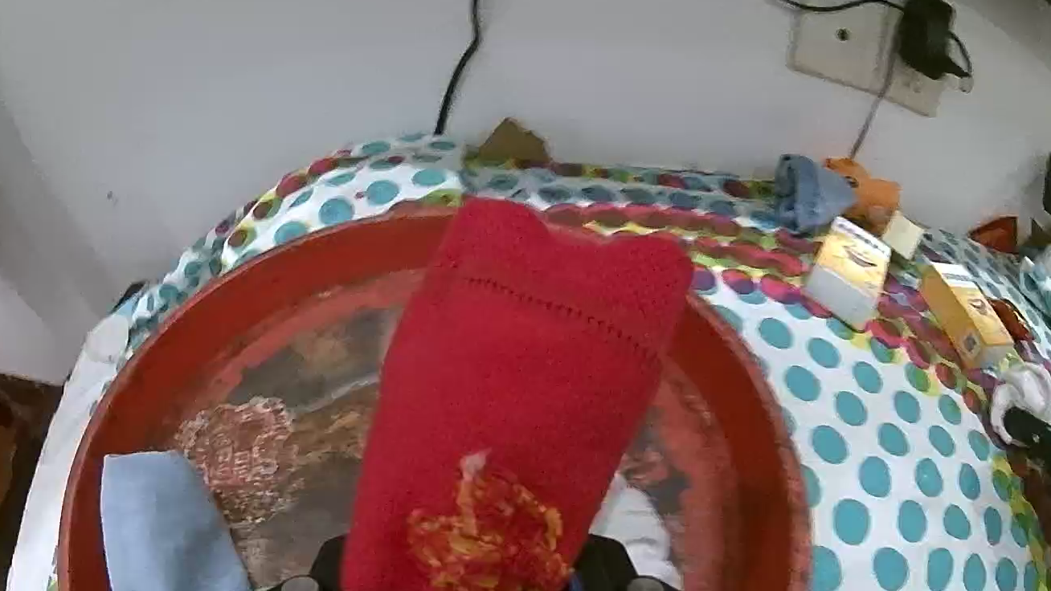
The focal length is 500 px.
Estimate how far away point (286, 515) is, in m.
0.205
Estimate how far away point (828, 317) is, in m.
0.261
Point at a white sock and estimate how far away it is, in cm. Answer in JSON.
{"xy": [635, 519], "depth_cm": 15.5}
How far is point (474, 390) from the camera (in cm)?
8.0
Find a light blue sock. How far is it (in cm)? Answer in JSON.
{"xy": [166, 531], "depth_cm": 16.4}
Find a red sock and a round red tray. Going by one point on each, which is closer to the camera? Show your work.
Red sock: pixel (519, 403), depth ≈ 7.8 cm
Round red tray: pixel (768, 419), depth ≈ 17.8 cm
Depths: 7.8 < 17.8
Closer to the camera: red sock
